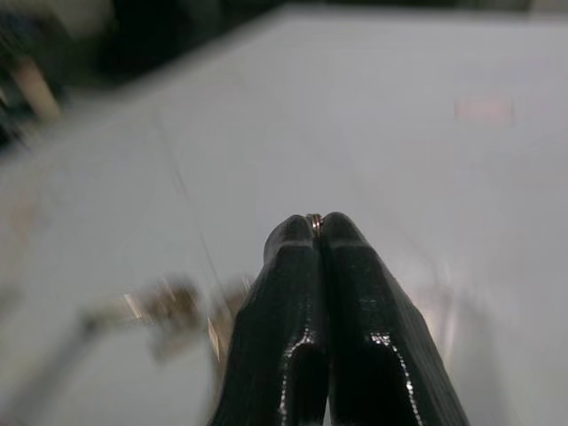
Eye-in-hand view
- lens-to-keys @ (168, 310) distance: 0.16 metres
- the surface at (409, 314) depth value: 0.06 metres
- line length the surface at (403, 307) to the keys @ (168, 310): 0.13 metres
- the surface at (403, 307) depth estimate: 0.06 metres
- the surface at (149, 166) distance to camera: 0.27 metres
